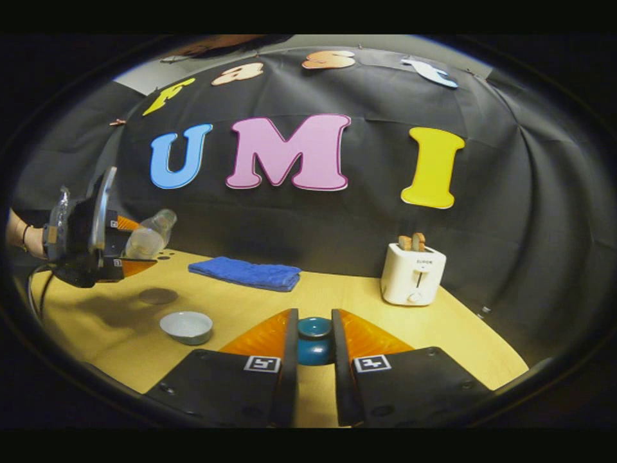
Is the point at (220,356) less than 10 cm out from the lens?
yep
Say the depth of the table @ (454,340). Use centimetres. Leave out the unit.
21.9
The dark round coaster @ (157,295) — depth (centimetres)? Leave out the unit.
33.2
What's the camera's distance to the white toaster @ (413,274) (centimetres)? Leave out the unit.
36.8
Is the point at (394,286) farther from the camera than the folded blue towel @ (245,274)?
nope
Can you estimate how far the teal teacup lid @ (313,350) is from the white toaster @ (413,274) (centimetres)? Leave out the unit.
35.4
